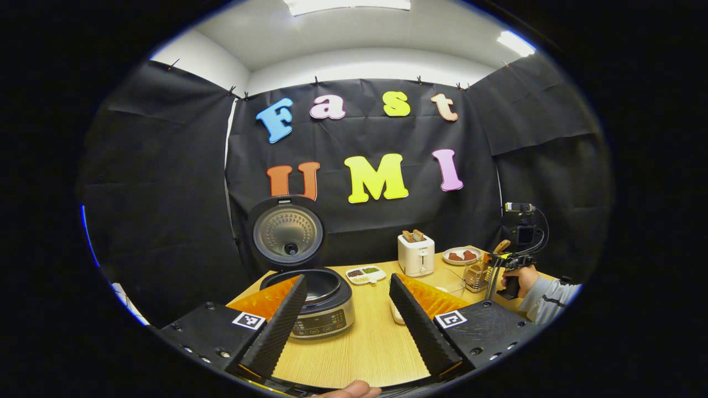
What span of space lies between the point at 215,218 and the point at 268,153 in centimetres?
52.3

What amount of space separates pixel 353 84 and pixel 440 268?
1.282 meters

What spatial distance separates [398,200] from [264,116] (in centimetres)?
101.4

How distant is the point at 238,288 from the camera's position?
30.74 inches

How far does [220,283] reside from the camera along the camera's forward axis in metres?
0.684

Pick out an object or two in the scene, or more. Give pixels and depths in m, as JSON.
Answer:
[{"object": "open rice cooker", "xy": [323, 301], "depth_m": 0.290}]

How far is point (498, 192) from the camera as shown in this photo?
828 mm

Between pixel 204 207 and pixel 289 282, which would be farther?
pixel 204 207

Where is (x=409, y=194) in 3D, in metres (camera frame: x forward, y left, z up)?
(0.917, -0.295, 0.050)

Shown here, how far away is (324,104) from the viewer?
36.46 inches

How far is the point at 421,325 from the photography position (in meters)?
0.069

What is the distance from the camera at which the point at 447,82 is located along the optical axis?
3.075ft

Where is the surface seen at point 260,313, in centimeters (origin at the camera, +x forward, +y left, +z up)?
(7.5, 5.6, -7.5)

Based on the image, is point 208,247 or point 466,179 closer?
point 208,247

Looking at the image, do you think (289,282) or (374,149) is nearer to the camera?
(289,282)

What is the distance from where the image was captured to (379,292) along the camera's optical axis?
1.647ft

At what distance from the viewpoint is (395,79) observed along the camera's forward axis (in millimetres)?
936

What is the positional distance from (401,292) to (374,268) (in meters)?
0.646
